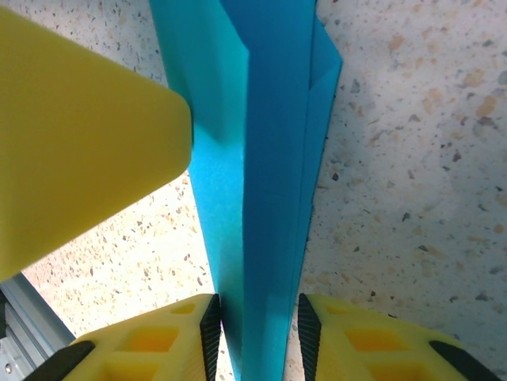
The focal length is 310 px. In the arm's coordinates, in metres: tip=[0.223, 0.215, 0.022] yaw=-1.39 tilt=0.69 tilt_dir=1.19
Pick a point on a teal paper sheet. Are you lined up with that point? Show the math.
Teal paper sheet: pixel (245, 148)
Where the gripper would land if lowered straight down: (272, 300)
Gap right in the image ≈ 0.000 m
Gap up in the image ≈ 0.047 m
Image right, in the arm's axes = (cos(yaw), sin(yaw)) = (cos(-1.39), sin(-1.39)) = (0.180, -0.984)
Image up, in the arm's axes = (-sin(yaw), cos(yaw)) = (0.984, 0.180)
Move = gap right × image right + gap up × image up = 0.000 × (0.180, -0.984) + 0.047 × (0.984, 0.180) = (0.046, 0.008) m
New position = tip + move = (0.223, 0.215) + (0.046, 0.008) = (0.269, 0.223) m
Length of the move = √(0.046² + 0.008²) = 0.047 m
Lined up (within 0.02 m)? 0.047 ≥ 0.02, so no
